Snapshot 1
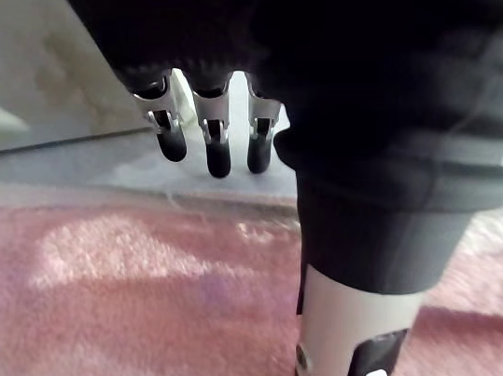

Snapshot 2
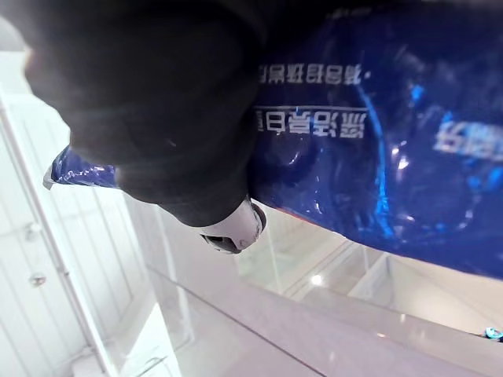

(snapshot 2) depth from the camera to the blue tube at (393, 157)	6cm
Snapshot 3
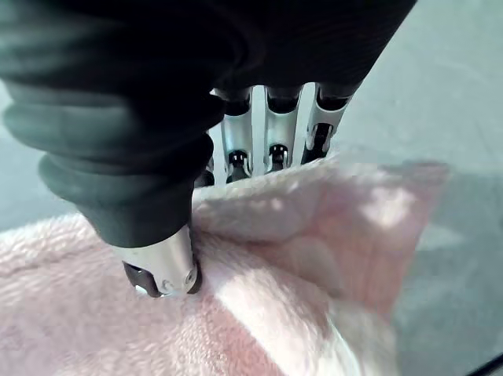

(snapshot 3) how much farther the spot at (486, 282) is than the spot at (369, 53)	16cm
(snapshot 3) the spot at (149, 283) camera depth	9cm
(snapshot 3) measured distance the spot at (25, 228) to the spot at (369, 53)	16cm
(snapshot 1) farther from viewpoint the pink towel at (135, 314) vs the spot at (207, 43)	The pink towel at (135, 314)
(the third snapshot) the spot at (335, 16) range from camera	5cm
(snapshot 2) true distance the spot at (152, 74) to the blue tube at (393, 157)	6cm
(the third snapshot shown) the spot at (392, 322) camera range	19cm
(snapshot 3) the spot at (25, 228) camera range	11cm
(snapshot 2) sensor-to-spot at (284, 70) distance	6cm
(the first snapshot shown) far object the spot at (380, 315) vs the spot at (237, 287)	The spot at (237, 287)
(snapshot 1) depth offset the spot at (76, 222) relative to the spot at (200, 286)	2cm
